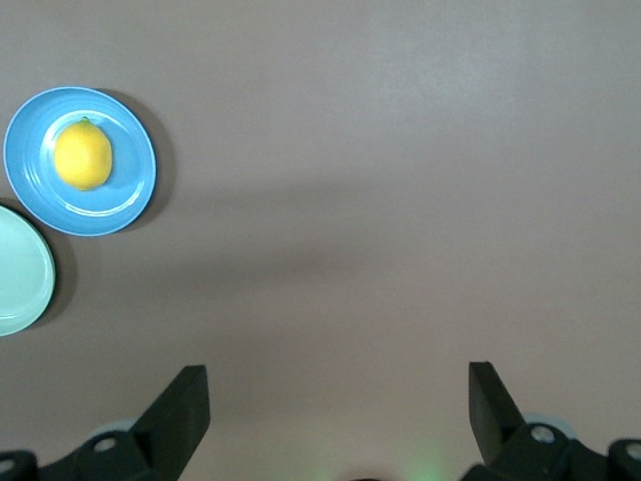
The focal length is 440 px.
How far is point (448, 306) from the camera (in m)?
0.649
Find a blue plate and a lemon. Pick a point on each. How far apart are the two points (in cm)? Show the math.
Blue plate: pixel (95, 212), depth ≈ 60.9 cm
Lemon: pixel (82, 151), depth ≈ 54.2 cm
Offset across the image ≈ 8.0 cm
Depth offset = 60.9 − 54.2 = 6.7 cm
Distance = √(offset across the image² + depth offset²) = √(8.0² + 6.7²) = 10.4 cm
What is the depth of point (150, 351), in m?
0.664
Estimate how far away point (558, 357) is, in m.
0.666
